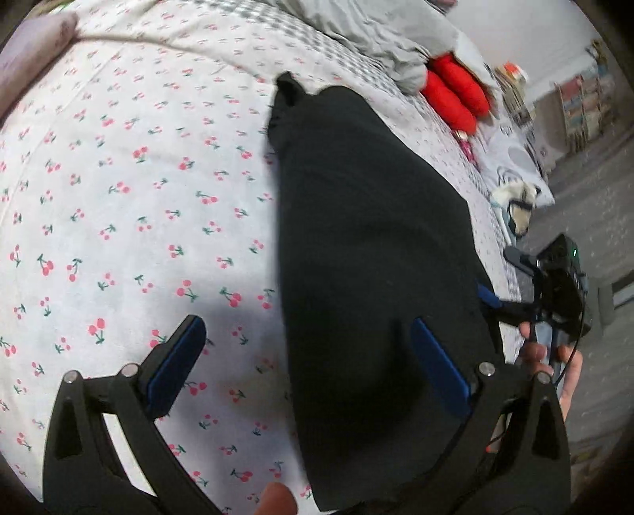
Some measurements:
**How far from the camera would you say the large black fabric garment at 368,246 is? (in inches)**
~6.4in.

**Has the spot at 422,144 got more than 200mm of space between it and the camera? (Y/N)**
Y.

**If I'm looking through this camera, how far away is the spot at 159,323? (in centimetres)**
~13.9cm.

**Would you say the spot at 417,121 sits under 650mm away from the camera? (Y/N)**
Y.

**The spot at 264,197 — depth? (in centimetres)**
~21.6cm.

